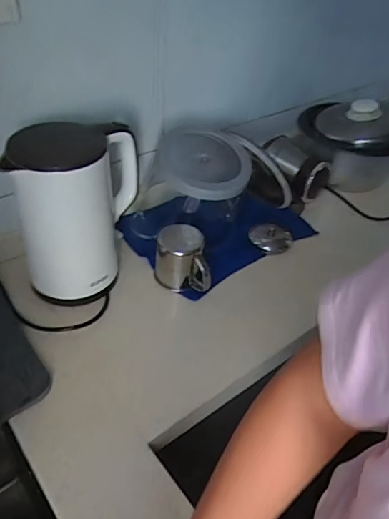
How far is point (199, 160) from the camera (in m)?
0.73
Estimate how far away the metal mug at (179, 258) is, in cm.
73.4
